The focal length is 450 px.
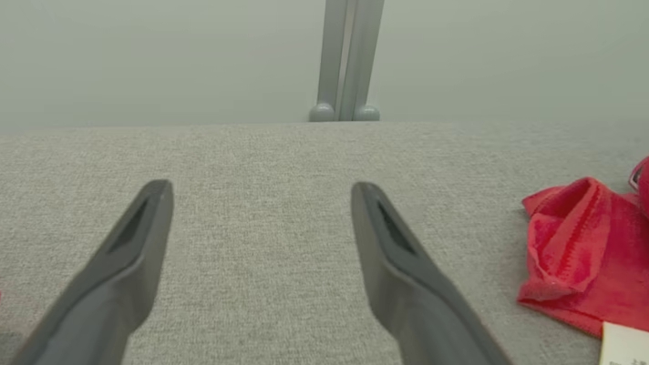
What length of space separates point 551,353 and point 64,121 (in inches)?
26.45

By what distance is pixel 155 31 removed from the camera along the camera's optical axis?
0.590 metres

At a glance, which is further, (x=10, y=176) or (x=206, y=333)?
(x=10, y=176)

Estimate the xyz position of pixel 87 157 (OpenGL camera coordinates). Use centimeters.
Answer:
(-17.1, 1.8, -30.1)

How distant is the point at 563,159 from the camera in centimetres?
35.7

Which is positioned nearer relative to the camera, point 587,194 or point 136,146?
point 587,194

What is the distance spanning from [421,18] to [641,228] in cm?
49.1

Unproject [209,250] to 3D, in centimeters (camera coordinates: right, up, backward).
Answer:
(-6.1, -3.6, -23.1)

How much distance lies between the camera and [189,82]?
0.643 meters

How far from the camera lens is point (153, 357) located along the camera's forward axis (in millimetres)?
179

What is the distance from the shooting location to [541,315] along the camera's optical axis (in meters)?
0.223

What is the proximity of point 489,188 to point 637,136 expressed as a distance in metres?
0.193

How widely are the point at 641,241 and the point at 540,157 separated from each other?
0.432ft

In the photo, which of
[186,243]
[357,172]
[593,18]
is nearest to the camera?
[186,243]

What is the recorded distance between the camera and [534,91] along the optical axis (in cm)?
76.5

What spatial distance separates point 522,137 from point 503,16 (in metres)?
0.368

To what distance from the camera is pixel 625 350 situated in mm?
204

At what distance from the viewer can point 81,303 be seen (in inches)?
2.53

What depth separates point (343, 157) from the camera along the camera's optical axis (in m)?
0.328

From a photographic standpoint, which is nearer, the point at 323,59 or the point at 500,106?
the point at 323,59

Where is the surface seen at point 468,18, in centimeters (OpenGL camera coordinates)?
(20.1, 23.4, -67.1)

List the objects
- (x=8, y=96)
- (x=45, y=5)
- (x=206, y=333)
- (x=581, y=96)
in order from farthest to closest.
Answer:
(x=581, y=96) > (x=8, y=96) > (x=45, y=5) > (x=206, y=333)
